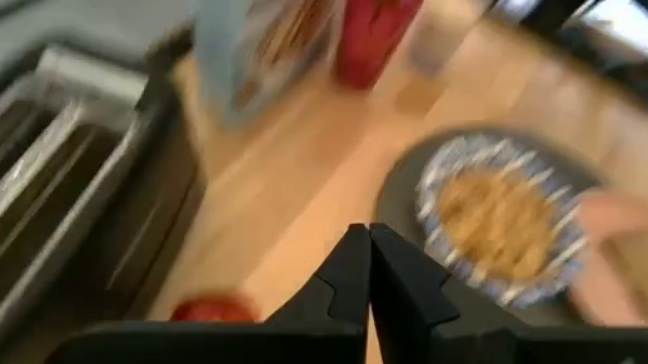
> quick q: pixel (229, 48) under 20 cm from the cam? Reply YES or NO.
NO
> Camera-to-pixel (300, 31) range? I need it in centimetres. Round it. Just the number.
43
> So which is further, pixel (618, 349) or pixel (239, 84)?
pixel (239, 84)
